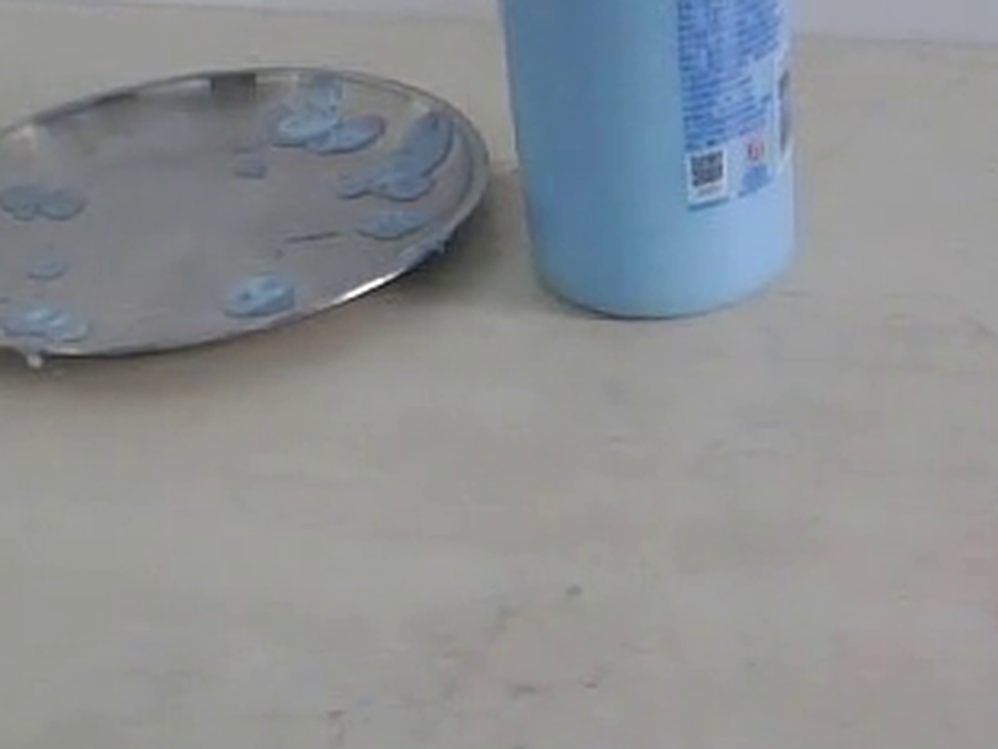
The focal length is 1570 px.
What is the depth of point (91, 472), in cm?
44.3
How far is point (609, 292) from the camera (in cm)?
48.8
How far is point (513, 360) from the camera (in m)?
0.48
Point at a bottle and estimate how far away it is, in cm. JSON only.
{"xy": [650, 84], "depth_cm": 44.4}
